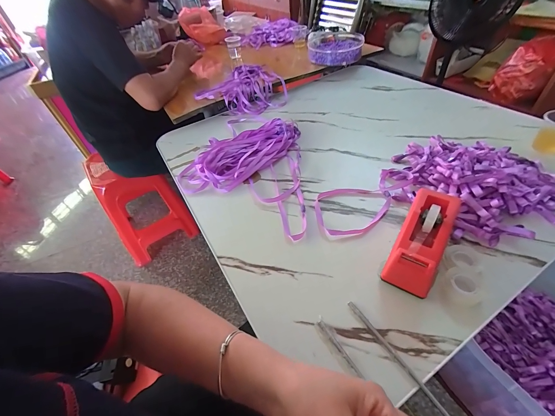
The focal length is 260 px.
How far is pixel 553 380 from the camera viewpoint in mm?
509

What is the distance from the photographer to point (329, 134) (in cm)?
69.0

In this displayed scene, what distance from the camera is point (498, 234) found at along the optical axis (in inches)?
15.78

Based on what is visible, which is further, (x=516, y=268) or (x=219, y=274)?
(x=219, y=274)

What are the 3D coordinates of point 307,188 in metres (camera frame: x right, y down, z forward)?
(0.062, -0.040, 0.532)

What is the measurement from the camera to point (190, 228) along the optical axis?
4.594ft

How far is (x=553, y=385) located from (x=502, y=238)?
37.1 cm

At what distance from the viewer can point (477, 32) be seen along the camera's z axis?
1.106 meters

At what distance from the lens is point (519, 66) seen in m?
1.187

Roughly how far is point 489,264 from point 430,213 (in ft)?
0.388

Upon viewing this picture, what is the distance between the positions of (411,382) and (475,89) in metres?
1.794

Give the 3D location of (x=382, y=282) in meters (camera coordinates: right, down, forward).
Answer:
(0.153, 0.109, 0.373)

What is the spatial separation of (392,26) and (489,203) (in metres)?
2.237

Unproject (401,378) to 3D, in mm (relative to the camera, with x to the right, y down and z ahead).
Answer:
(141, 194, 291)

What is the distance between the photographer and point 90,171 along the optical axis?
1139 millimetres

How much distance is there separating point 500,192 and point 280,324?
41.6 centimetres

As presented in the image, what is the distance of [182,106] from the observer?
87.1 cm

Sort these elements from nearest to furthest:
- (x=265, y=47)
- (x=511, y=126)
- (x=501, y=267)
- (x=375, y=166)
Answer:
(x=501, y=267) → (x=375, y=166) → (x=511, y=126) → (x=265, y=47)

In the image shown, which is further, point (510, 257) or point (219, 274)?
point (219, 274)

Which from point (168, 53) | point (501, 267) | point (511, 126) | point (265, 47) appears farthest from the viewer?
point (265, 47)

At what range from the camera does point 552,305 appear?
0.659 meters

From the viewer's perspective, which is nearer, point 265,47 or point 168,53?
point 168,53

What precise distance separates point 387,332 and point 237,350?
0.205 metres
